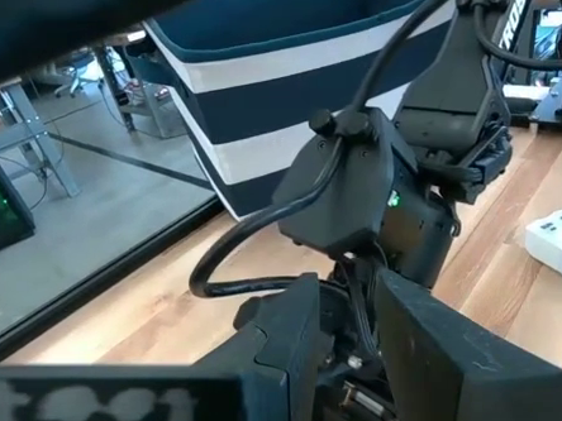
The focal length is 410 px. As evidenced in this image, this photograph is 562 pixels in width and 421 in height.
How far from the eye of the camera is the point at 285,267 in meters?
0.473

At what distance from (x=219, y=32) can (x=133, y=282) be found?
1.203ft

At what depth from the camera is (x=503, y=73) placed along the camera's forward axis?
24.7 cm

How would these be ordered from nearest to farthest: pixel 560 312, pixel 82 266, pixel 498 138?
1. pixel 498 138
2. pixel 560 312
3. pixel 82 266

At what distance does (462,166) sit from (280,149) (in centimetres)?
25.3

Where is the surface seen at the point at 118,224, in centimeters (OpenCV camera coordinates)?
(-101.3, 8.8, 264.9)

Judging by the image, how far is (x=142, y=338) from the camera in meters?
0.430

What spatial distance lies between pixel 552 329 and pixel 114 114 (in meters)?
5.109

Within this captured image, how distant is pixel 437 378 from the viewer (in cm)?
6.4

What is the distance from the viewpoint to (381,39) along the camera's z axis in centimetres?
40.6

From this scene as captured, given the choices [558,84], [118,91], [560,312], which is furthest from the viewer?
[118,91]

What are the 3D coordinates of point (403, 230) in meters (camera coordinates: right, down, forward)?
(0.063, 0.010, 0.207)

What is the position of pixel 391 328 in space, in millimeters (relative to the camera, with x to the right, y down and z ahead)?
(24, 25, 85)

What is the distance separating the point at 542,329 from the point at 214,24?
0.550 meters

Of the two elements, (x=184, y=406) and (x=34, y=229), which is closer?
(x=184, y=406)

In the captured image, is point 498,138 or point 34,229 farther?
point 34,229

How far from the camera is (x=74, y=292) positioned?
19.53 inches

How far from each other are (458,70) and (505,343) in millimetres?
228

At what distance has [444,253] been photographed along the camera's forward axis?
0.794 feet

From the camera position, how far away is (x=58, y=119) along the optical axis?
4879 mm

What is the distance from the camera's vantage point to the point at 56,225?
281.1 cm

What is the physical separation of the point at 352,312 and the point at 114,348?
317 mm

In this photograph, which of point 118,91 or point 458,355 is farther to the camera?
point 118,91
